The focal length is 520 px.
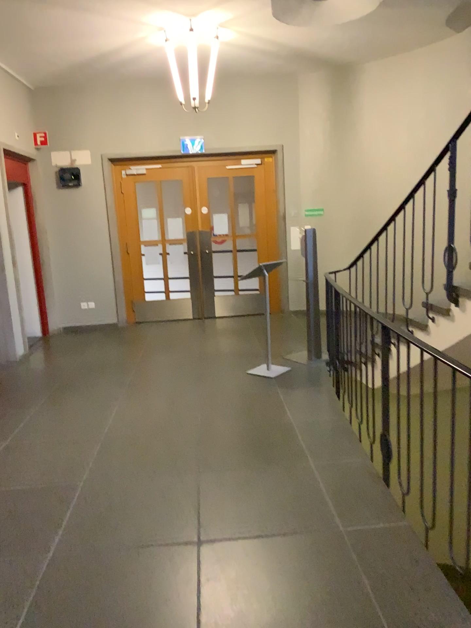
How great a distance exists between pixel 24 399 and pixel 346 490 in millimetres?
3033

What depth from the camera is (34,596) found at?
215 cm

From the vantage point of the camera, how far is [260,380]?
4840mm

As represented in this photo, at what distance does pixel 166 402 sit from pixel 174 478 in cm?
131

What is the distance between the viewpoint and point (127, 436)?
371cm

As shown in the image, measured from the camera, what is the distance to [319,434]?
11.8 ft

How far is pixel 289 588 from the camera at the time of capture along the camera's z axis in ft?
6.96

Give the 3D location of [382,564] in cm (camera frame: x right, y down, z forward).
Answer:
(63, 110, 223)

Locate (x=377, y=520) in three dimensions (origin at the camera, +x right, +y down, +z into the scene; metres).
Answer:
(0.70, 1.04, 2.55)

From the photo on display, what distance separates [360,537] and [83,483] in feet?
5.34

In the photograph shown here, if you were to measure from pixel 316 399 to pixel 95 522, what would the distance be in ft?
7.04

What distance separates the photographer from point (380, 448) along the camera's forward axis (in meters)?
2.97

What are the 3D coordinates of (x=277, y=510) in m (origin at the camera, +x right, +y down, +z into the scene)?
(0.22, 1.05, 2.69)

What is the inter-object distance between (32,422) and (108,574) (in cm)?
212

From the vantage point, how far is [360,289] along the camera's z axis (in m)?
4.83

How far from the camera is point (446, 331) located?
3.58 metres

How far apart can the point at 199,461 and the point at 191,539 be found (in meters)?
0.81

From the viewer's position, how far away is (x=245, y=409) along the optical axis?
4.12 metres
